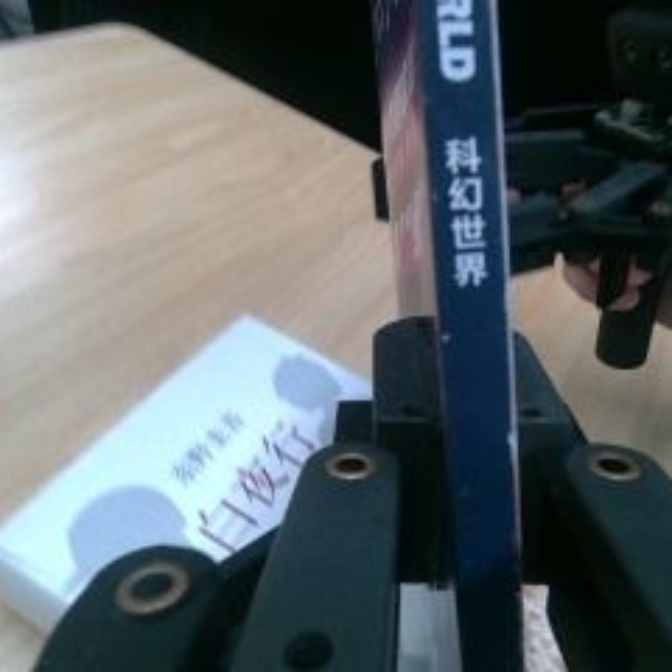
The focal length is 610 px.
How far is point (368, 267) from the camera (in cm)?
41.0
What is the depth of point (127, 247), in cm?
35.9
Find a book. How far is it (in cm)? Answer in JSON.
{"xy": [186, 477], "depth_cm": 22.5}
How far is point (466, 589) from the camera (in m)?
0.067
